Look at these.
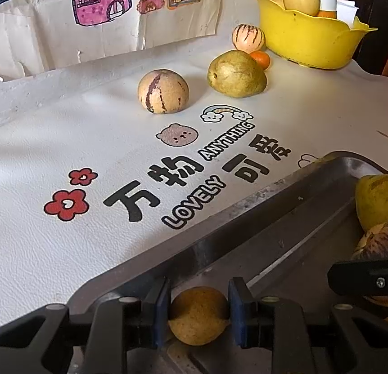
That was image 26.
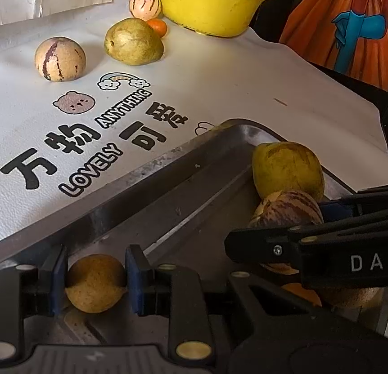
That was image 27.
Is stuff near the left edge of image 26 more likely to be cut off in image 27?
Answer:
yes
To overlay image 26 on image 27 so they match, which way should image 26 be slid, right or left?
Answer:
left
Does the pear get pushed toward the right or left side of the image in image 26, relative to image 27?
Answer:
right
